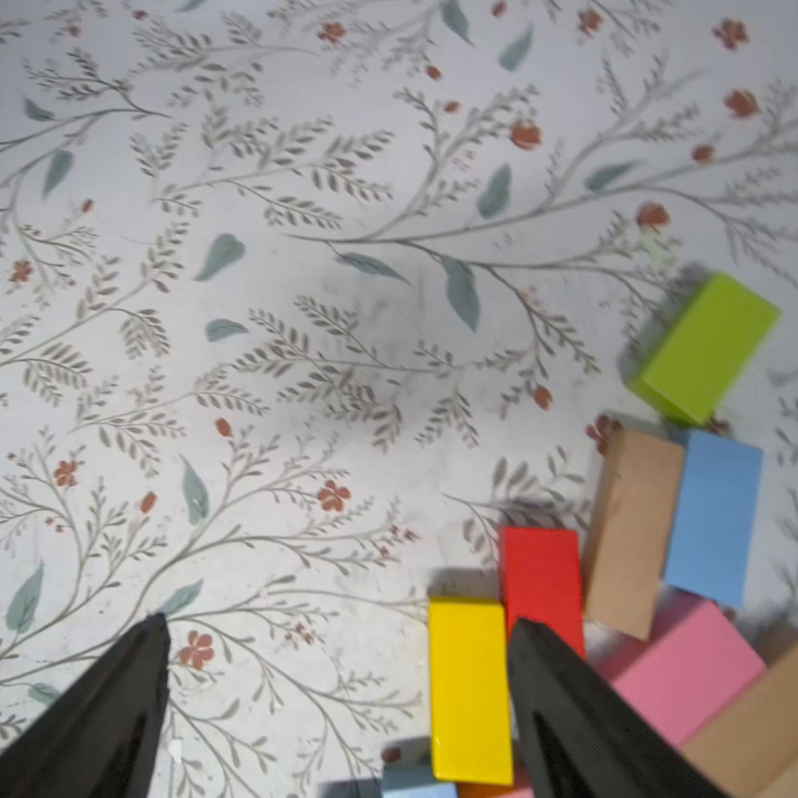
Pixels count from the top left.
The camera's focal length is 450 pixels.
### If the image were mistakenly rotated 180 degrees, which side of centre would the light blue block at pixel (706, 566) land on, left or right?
left

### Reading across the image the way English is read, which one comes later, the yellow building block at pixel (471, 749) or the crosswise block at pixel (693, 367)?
the crosswise block

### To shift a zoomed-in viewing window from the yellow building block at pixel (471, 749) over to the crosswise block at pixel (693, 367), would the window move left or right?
right

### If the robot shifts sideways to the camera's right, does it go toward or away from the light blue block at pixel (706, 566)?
toward

